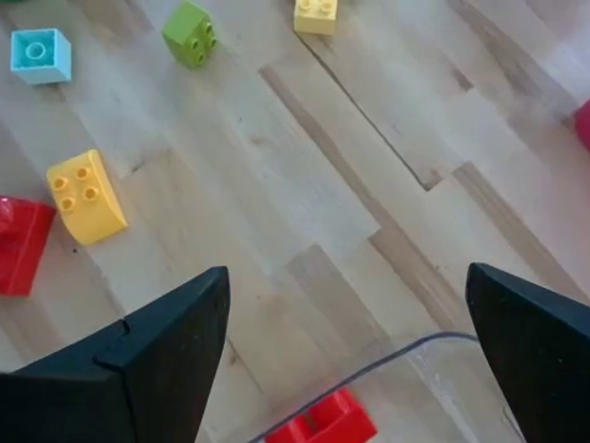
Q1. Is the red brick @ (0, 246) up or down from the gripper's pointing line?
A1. down

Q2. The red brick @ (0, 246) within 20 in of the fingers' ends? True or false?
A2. true

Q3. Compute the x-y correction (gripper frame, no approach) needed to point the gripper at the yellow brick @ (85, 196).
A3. 168 mm left, then 23 mm down

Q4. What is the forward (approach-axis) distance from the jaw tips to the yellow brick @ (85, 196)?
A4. 159 mm

